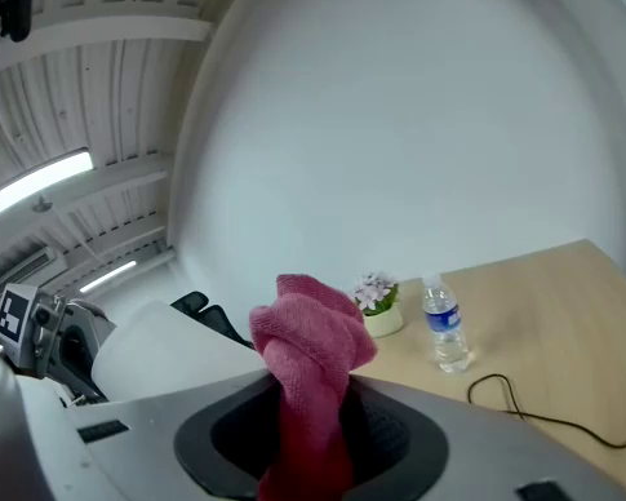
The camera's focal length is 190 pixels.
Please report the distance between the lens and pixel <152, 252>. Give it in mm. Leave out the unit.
3594
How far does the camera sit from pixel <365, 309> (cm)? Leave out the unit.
55.4
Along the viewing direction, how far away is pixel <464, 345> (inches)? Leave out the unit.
12.0
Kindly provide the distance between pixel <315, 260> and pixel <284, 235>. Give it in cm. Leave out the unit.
28.6
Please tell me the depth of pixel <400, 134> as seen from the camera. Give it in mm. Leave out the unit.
688
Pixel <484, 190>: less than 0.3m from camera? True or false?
False
